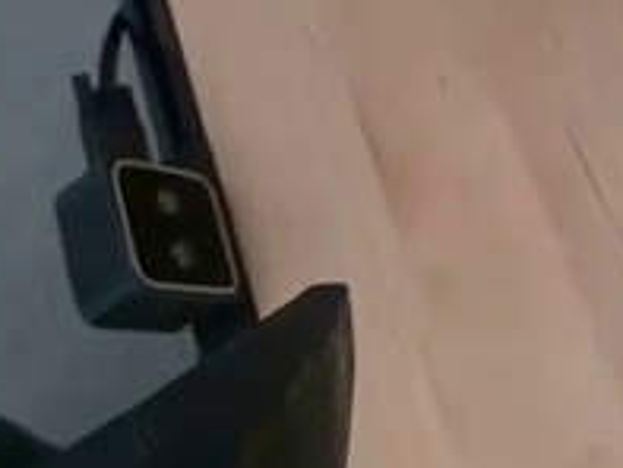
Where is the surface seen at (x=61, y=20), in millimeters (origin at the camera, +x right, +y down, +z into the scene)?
(-370, -326, 1613)

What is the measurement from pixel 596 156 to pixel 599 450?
8.3 centimetres

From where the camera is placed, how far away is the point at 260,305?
349mm

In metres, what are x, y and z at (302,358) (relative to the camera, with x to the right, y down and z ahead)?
(0.000, 0.010, 0.086)

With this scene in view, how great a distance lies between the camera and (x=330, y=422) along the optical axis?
0.310 ft

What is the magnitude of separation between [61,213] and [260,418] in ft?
0.858

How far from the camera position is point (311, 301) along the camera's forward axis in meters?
0.101

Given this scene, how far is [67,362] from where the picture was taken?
5.015 ft

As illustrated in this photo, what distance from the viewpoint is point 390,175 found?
32.8 centimetres

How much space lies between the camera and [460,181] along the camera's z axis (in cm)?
31.4

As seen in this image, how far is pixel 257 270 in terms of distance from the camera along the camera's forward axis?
1.151ft

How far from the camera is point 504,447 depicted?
296 mm

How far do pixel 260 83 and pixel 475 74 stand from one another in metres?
0.082

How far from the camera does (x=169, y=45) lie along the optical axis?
38.7 cm

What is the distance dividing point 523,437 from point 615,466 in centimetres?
2.8

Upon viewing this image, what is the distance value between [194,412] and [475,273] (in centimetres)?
23.6

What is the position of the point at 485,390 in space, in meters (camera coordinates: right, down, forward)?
(0.052, 0.045, 0.301)
